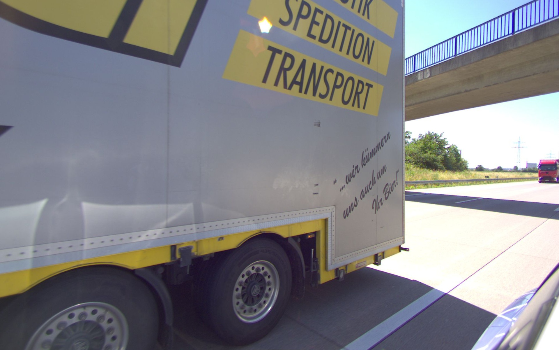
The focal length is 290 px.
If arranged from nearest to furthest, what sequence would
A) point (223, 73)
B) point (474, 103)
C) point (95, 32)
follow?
point (95, 32), point (223, 73), point (474, 103)

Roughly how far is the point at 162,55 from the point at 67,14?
515 mm

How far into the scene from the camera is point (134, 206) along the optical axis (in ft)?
5.80

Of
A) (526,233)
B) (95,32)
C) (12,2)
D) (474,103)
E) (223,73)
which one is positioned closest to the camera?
(12,2)

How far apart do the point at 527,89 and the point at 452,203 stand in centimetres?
623

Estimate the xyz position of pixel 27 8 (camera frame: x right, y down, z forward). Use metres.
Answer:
(-1.22, -0.77, 1.42)

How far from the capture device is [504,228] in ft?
25.1

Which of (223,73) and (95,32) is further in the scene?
(223,73)

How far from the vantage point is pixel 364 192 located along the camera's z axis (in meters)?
3.46

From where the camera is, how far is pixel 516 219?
29.6ft

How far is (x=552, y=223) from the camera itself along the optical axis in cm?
851

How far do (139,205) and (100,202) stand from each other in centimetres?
21

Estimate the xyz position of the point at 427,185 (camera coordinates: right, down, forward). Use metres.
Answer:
(15.53, 1.30, 29.50)

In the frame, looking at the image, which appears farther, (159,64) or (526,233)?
(526,233)

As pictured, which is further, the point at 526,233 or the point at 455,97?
the point at 455,97

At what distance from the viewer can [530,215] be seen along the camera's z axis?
994 centimetres

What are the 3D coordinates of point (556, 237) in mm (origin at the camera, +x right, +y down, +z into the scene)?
(6403, 1453, 6599)

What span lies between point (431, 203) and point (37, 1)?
15245mm

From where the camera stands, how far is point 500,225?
8210 mm

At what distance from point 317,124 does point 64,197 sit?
2.14 m

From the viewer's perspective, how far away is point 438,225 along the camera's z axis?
8.09 meters

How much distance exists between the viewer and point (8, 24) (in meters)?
1.39

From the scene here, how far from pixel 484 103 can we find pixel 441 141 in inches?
1754
